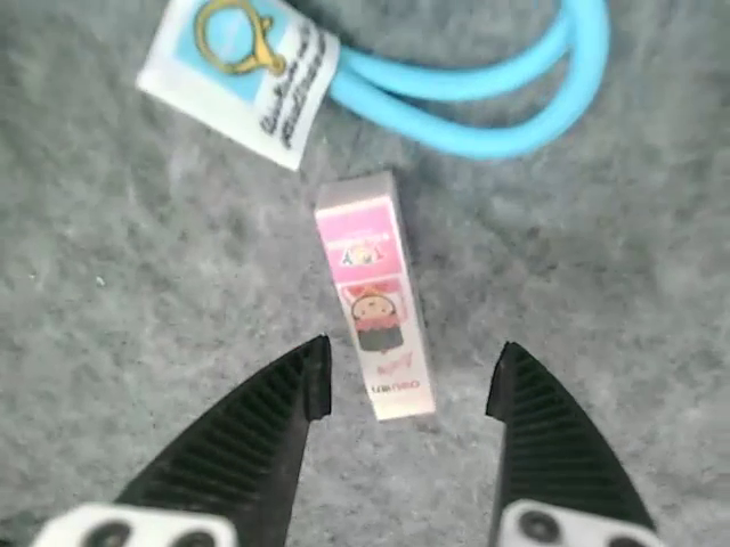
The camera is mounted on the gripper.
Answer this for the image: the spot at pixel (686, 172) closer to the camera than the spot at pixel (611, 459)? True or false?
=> False.
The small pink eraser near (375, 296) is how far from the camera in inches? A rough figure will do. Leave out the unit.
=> 4
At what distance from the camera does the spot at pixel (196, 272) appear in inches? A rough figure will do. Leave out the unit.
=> 5
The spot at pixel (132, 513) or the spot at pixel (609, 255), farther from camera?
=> spot at pixel (609, 255)
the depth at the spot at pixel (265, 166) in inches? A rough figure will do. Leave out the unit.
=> 5
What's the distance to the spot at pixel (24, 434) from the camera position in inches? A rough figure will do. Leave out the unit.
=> 6
